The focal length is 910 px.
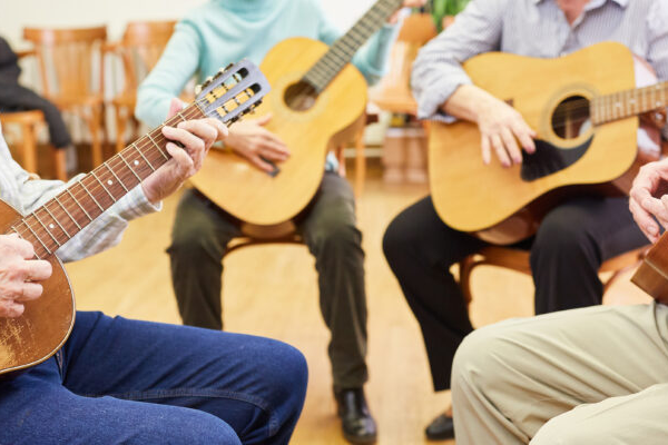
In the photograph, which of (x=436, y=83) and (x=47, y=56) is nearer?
(x=436, y=83)

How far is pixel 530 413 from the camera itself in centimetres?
147

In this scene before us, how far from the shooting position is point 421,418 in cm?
242

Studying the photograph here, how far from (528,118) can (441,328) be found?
567 mm

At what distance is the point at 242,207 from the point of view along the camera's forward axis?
7.53 feet

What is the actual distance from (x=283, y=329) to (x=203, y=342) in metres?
1.52

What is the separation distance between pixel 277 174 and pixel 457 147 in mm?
457

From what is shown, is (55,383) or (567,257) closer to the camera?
(55,383)

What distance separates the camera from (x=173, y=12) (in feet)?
19.1

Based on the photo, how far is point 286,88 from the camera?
2.39 meters

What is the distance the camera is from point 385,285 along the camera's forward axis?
3.49 meters

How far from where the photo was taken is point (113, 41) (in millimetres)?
5808

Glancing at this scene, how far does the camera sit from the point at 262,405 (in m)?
1.47

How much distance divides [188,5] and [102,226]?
4.43 meters

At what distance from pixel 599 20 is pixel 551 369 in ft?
3.62

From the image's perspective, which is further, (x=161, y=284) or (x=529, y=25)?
(x=161, y=284)

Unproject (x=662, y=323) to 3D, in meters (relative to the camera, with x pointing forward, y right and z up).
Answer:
(1.49, 0.53, -0.16)

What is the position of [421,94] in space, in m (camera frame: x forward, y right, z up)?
(2.30, 0.22, 0.33)

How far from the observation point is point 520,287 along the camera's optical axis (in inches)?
134

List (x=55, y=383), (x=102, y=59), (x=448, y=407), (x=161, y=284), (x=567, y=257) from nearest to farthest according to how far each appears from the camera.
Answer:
1. (x=55, y=383)
2. (x=567, y=257)
3. (x=448, y=407)
4. (x=161, y=284)
5. (x=102, y=59)

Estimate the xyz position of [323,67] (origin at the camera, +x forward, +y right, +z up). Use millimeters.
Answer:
(2374, -28, 409)

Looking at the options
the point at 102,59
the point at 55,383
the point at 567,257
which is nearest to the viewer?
the point at 55,383

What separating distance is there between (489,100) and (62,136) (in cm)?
298
